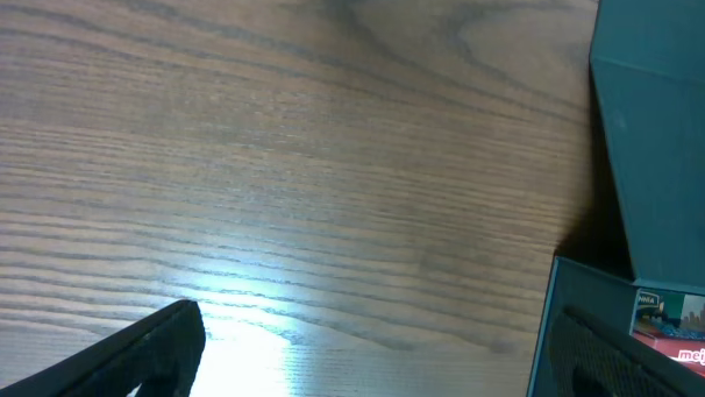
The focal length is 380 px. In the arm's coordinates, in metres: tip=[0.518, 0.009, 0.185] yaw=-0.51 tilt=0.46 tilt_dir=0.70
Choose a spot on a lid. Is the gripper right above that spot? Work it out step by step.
Lid: pixel (667, 49)
Where the gripper would land: (329, 224)
Error right in the picture ≈ 0.284 m
Error up in the picture ≈ 0.146 m
Picture right, in the arm's axes = (cos(yaw), sin(yaw)) = (cos(-0.51), sin(-0.51)) = (0.873, -0.488)
Picture up, in the arm's axes = (-sin(yaw), cos(yaw)) = (0.488, 0.873)
Move = error right × picture right + error up × picture up = 0.284 × (0.873, -0.488) + 0.146 × (0.488, 0.873) = (0.319, -0.011) m
Goal = tip + move = (0.518, 0.009) + (0.319, -0.011) = (0.837, -0.002) m
Length of the move = √(0.319² + (-0.011)²) = 0.319 m
Lined up (within 0.02 m)? 0.319 ≥ 0.02, so no
